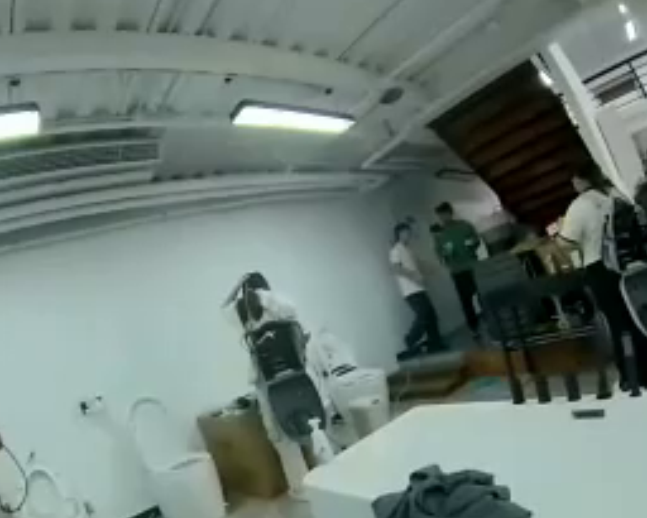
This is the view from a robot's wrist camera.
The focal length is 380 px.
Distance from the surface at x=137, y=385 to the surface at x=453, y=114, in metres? approximately 4.11 metres
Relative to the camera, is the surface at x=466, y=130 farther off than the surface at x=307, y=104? yes
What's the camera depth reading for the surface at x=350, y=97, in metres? approximately 3.55 metres
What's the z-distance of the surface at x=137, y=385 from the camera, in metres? approximately 2.61 metres
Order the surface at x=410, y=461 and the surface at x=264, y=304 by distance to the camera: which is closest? the surface at x=410, y=461
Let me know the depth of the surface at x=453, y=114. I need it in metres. approximately 4.29 metres
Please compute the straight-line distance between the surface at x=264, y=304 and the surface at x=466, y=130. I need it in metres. approximately 3.41 metres
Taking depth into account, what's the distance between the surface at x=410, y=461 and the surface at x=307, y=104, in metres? approximately 3.03 metres
